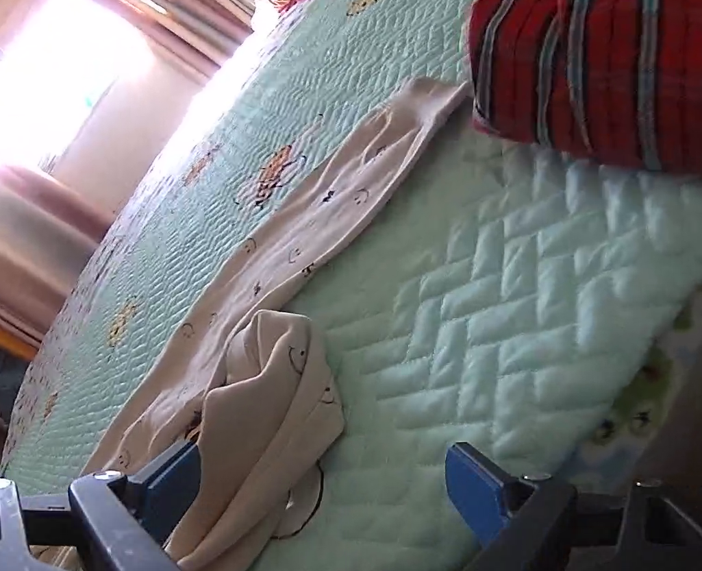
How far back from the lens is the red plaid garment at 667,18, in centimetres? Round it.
I'd say 12 centimeters.
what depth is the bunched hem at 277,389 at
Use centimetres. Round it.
It's roughly 18 centimeters from the lens.
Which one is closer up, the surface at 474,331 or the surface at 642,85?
The surface at 642,85 sits closer.
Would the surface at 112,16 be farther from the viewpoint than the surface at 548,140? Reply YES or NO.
YES.
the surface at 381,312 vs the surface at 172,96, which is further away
The surface at 172,96 is more distant.
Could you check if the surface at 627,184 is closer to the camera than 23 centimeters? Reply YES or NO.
YES.
